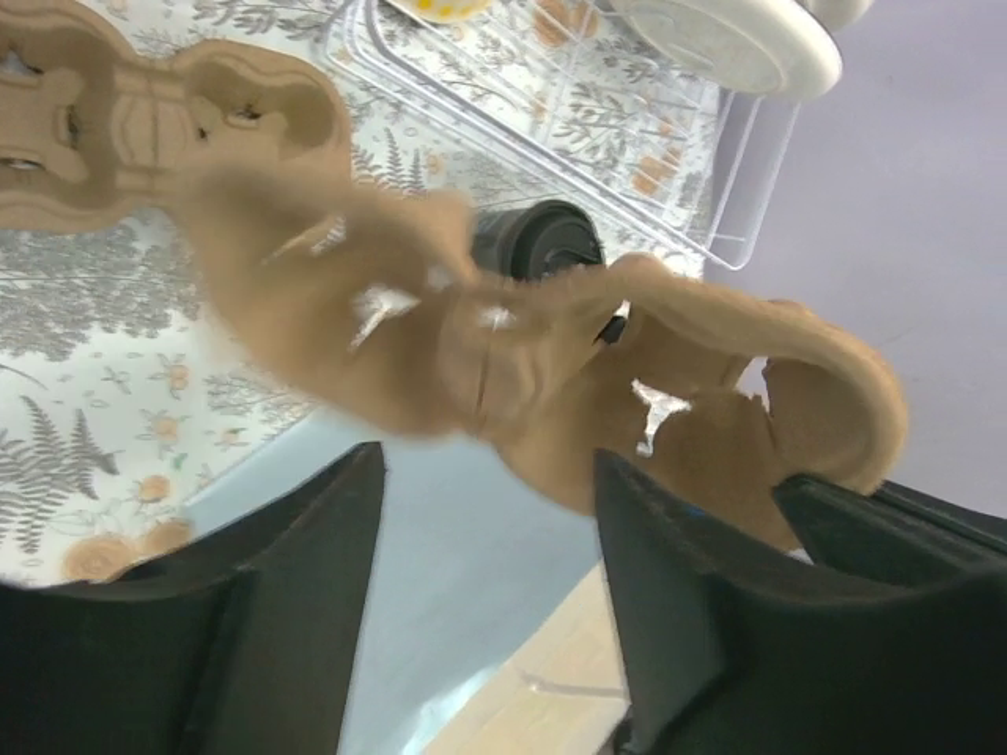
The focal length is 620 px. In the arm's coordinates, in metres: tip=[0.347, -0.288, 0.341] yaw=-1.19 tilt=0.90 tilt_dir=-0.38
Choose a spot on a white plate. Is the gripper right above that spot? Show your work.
White plate: at (749, 46)
Going straight down, the gripper lands at: (158, 306)
Offset right in the picture ≈ 0.358 m
Offset up in the picture ≈ 0.169 m
Picture right, in the arm's axes = (cos(yaw), sin(yaw)) = (cos(-1.19), sin(-1.19)) = (0.372, -0.928)
Picture up, in the arm's axes = (-sin(yaw), cos(yaw)) = (0.928, 0.372)
Move = offset right * picture right + offset up * picture up = 0.358 * (0.372, -0.928) + 0.169 * (0.928, 0.372) = (0.290, -0.269) m
New position = tip + move = (0.347, -0.288) + (0.290, -0.269) = (0.637, -0.557) m
Length of the move = sqrt(0.290^2 + (-0.269)^2) = 0.396 m
Lined up (within 0.02 m)? 0.396 >= 0.02, so no
